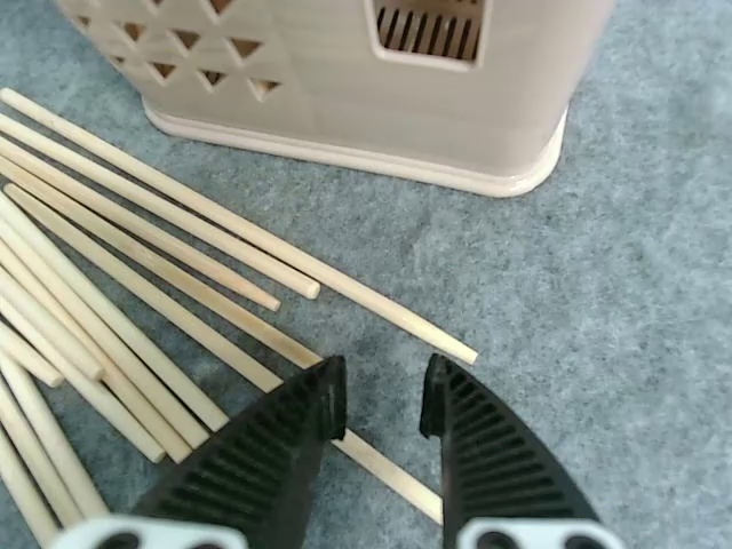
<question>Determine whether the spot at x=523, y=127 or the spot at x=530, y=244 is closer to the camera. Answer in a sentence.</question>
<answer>Out of the spot at x=523, y=127 and the spot at x=530, y=244, closest to the camera is the spot at x=523, y=127.</answer>
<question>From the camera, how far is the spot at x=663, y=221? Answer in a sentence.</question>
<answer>The distance from the camera to the spot at x=663, y=221 is 0.16m.</answer>
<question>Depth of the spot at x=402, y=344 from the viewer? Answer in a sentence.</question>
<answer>The spot at x=402, y=344 is at a depth of 0.15m.</answer>
